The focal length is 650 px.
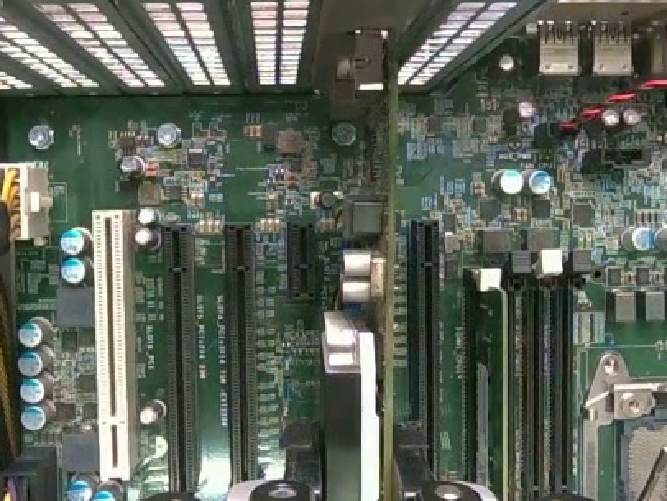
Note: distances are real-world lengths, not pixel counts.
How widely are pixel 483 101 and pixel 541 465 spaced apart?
0.128 meters

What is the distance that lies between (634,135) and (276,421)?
6.26 inches

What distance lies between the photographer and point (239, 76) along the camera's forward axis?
188mm

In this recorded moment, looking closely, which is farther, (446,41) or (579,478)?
(579,478)

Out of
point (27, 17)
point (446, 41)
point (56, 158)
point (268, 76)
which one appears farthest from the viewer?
point (56, 158)

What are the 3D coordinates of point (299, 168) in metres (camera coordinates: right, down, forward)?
(-0.011, -0.028, 0.218)

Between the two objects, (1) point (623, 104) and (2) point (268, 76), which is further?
(1) point (623, 104)

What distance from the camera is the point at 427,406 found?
0.735 ft

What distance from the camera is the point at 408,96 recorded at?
0.723 feet

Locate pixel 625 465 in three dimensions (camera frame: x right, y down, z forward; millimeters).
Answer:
(103, 76, 231)

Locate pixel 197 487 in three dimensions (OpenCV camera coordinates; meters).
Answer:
(-0.046, 0.080, 0.221)

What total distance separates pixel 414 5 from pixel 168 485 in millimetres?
173

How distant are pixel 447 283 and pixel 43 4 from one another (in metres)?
0.153

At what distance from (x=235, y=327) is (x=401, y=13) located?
122 mm

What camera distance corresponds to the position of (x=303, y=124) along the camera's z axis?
21.8 cm

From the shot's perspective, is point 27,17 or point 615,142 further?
point 615,142

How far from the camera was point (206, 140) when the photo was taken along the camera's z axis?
0.706 ft

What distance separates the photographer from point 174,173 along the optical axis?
0.215 metres

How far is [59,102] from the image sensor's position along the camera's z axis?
210mm

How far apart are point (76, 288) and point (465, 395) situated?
0.136 metres

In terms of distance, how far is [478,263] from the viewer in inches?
8.85

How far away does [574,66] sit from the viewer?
8.20 inches

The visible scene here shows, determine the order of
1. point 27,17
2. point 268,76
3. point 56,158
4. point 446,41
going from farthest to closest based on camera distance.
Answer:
point 56,158 > point 268,76 > point 446,41 > point 27,17
